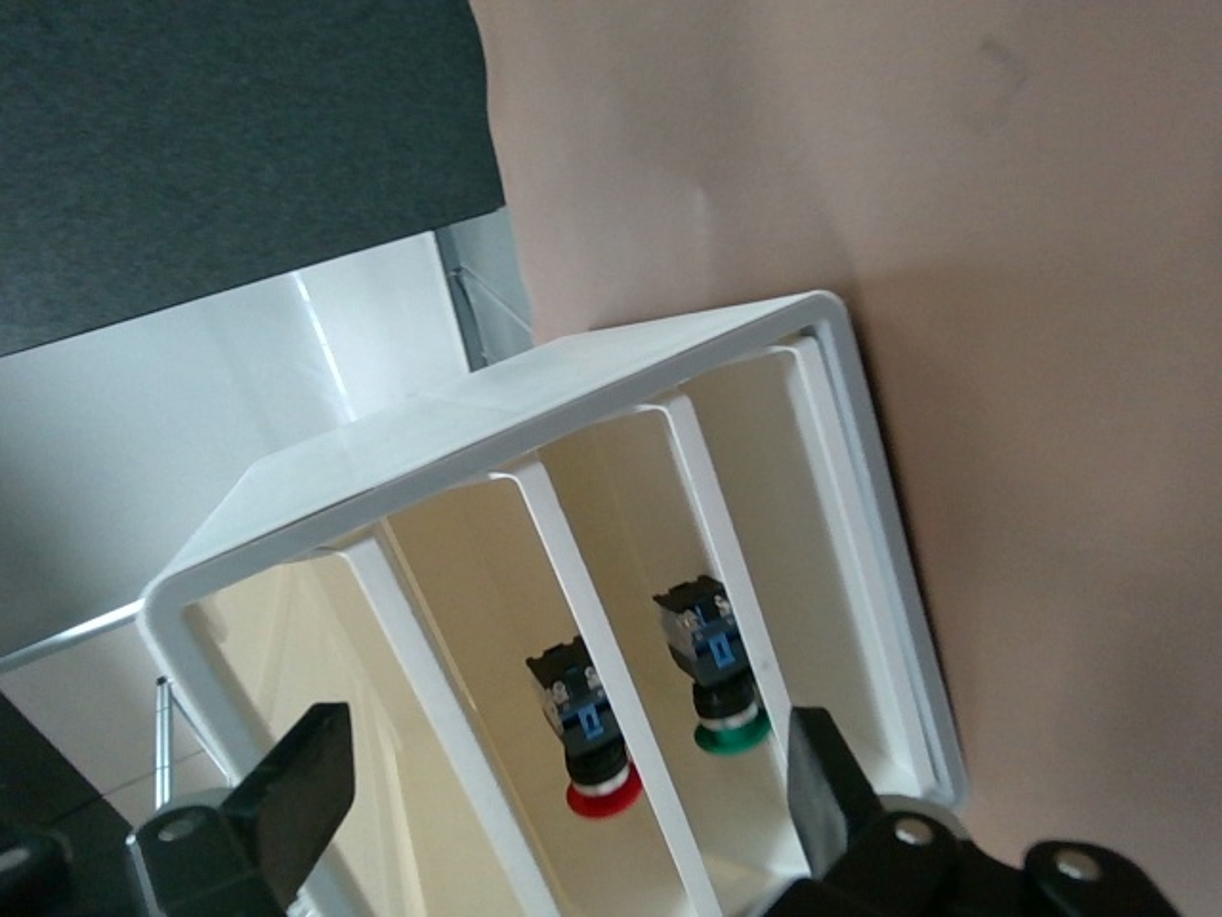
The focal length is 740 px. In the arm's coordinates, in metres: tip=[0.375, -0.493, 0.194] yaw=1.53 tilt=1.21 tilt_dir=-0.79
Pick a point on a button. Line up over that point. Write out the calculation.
Button: pixel (589, 738)
Spot straight below the gripper: (1141, 426)
Error right in the image ≈ -0.066 m
Error up in the image ≈ -0.178 m
Image right, in the arm's axes = (cos(yaw), sin(yaw)) = (cos(1.53), sin(1.53)) = (0.041, 0.999)
Image up, in the arm's axes = (-sin(yaw), cos(yaw)) = (-0.999, 0.041)
Move = error right × image right + error up × image up = -0.066 × (0.041, 0.999) + (-0.178) × (-0.999, 0.041) = (0.175, -0.073) m
Target = tip + move = (0.375, -0.493) + (0.175, -0.073) = (0.550, -0.566) m
Distance to move = √(0.175² + (-0.073)²) = 0.190 m
Already lined up (within 0.02 m)? 0.190 ≥ 0.02, so no
